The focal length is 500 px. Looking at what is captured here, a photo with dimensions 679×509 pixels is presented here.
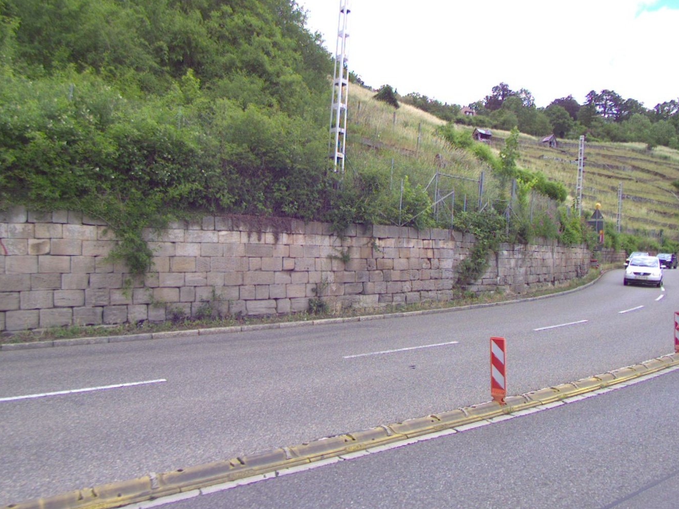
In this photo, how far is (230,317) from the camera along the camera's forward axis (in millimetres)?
10541

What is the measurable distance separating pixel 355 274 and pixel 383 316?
134 cm

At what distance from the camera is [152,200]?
967 centimetres

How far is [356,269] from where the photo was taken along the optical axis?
521 inches

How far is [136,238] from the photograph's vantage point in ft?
30.5

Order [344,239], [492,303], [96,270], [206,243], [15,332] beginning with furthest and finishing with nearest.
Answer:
[492,303] → [344,239] → [206,243] → [96,270] → [15,332]

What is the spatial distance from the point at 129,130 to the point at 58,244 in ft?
8.02

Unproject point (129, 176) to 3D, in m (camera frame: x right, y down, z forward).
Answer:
(-4.39, -1.58, 10.14)

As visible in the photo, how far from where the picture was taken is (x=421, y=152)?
973 inches

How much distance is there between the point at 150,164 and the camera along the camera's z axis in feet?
31.6

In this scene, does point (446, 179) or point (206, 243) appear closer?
point (206, 243)

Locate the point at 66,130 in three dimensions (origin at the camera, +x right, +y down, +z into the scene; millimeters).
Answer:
(-5021, -2202, 8828)

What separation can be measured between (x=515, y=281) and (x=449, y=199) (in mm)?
5231

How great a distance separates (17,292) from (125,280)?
184 centimetres

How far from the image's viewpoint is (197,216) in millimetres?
10276

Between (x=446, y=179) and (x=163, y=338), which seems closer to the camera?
(x=163, y=338)

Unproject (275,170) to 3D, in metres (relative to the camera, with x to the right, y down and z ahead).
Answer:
(-1.56, -1.94, 11.99)

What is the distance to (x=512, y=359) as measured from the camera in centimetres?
781

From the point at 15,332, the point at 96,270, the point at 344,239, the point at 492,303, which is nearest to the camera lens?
the point at 15,332

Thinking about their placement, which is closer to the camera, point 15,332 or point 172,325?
point 15,332

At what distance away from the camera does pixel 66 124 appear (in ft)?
28.4

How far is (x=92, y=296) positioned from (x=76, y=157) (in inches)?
97.2

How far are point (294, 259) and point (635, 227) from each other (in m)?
67.3
